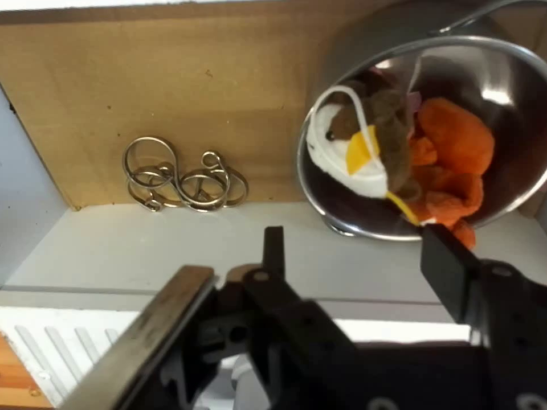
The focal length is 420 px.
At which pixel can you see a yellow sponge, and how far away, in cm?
Not visible.

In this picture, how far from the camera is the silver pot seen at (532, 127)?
18.6cm.

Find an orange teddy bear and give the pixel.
(456, 136)

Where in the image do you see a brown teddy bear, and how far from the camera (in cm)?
(396, 136), 16.8cm

